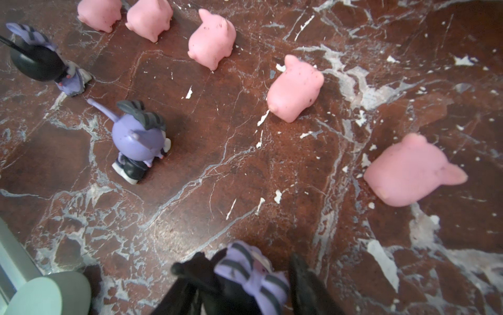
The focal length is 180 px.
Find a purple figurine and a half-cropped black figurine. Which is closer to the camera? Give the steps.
Purple figurine: at (142, 142), depth ≈ 12.0 cm
Half-cropped black figurine: at (35, 56), depth ≈ 14.6 cm
Compare the depths: 12.0 < 14.6
Answer: purple figurine
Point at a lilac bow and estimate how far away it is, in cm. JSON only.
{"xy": [240, 267], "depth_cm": 7.4}
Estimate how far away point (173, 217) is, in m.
0.137
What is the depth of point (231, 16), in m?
0.185
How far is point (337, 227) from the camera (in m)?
0.119
